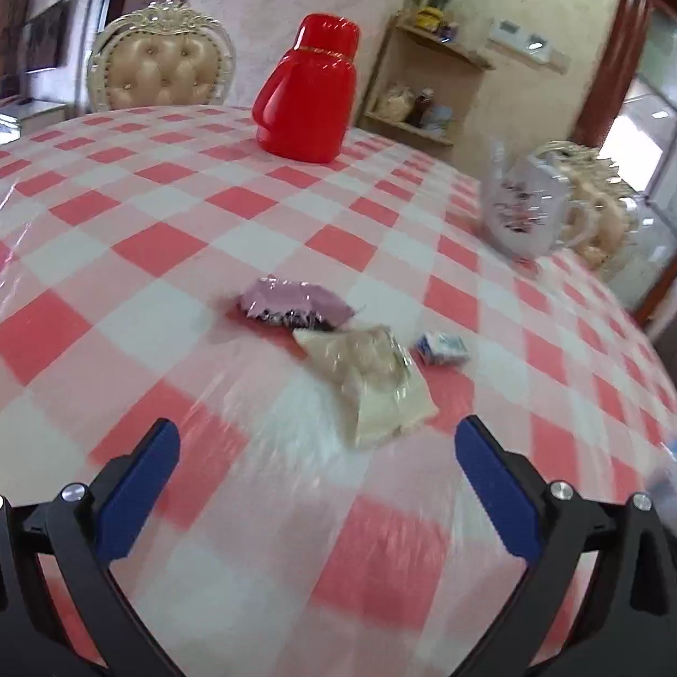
Depth estimate for the little blue-and-white packet located at (x=443, y=348), please. Round it. Don't use digits.
twenty-two centimetres
Does the pink wrapper located at (x=293, y=307) surpass 7 centimetres in width? Return a boolean.
false
Estimate the physical length of the pink wrapper located at (x=293, y=307) from the picture. Round it. Don't use digits.
seven centimetres
Between the checked table located at (x=47, y=274) and the pale cream packet located at (x=369, y=377), how far is it? Round it. Don't use digits.
twenty-three centimetres
